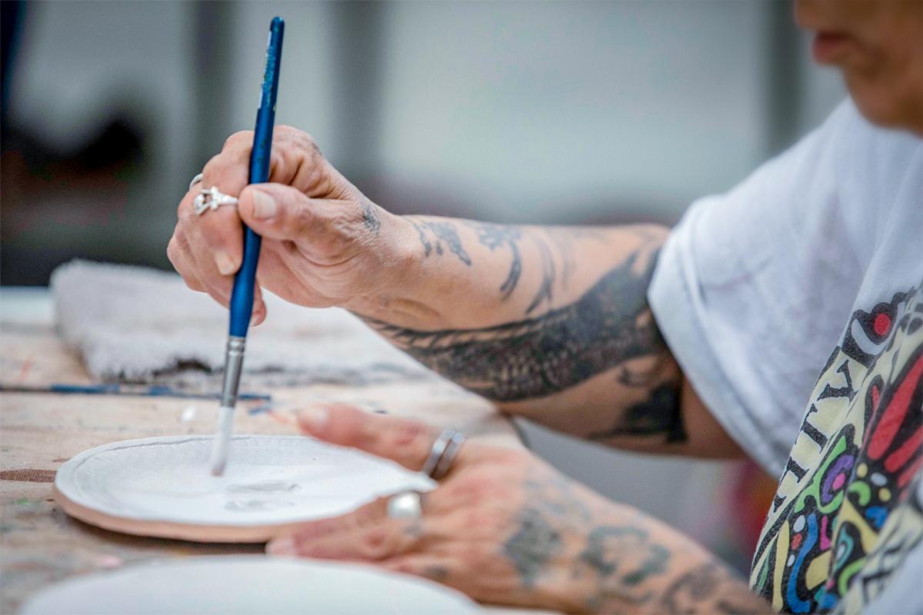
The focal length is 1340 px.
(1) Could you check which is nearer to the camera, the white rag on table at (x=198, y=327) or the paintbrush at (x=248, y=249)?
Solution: The nearer one is the paintbrush.
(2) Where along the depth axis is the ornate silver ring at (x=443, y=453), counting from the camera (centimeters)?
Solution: It's 49.9 cm away.
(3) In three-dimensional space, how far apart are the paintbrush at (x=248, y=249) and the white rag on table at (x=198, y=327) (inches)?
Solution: I'd say 13.3 in.
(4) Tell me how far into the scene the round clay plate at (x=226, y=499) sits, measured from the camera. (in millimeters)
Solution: Estimated at 523 mm.
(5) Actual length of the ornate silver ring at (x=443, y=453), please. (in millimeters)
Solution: I make the ornate silver ring at (x=443, y=453) about 20 mm.
